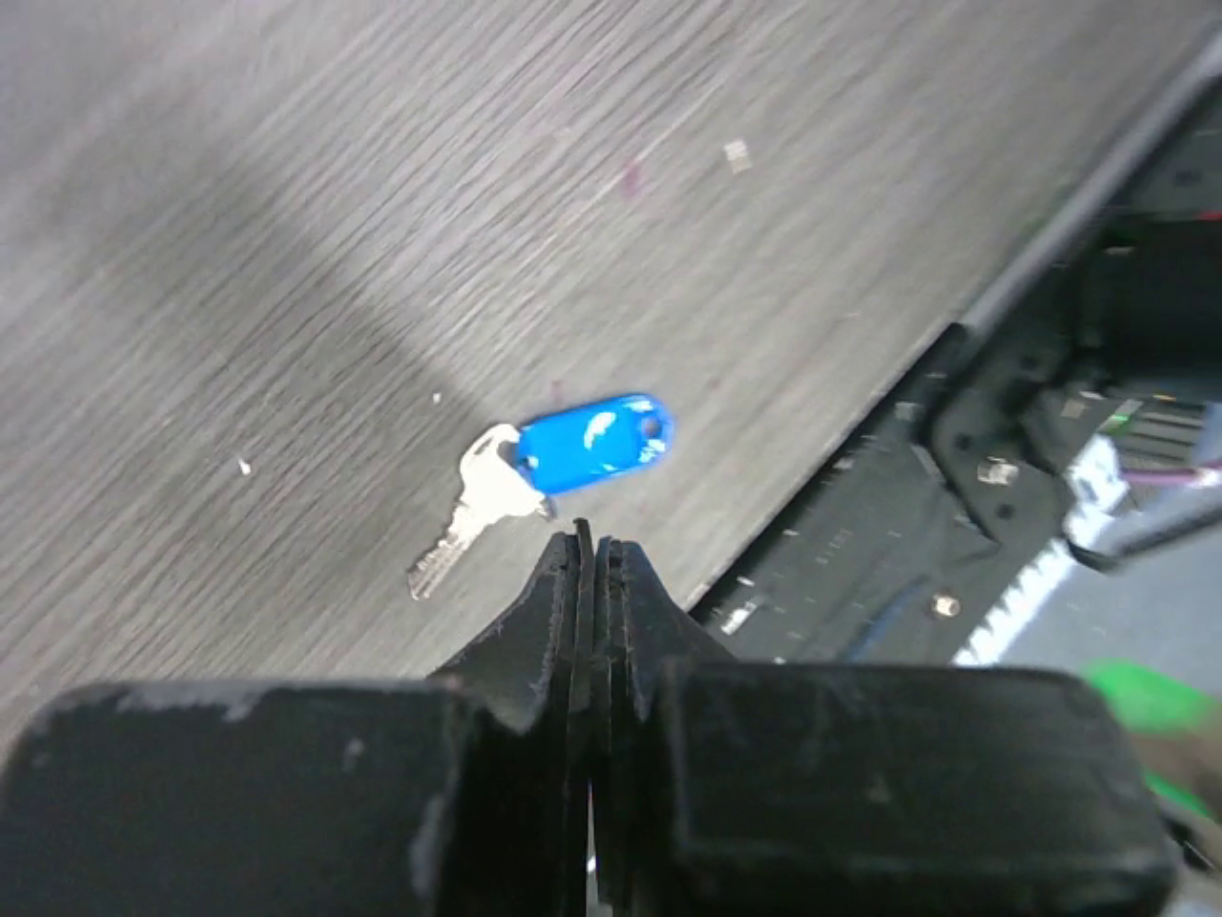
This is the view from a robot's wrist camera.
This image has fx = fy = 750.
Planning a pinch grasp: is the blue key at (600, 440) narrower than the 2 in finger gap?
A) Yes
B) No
A)

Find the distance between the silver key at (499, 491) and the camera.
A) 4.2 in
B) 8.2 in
B)

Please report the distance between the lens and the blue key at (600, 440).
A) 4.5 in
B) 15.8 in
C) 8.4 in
C)

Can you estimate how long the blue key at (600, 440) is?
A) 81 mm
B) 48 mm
B)

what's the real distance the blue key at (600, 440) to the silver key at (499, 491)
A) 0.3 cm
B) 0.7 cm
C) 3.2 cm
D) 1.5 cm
C)

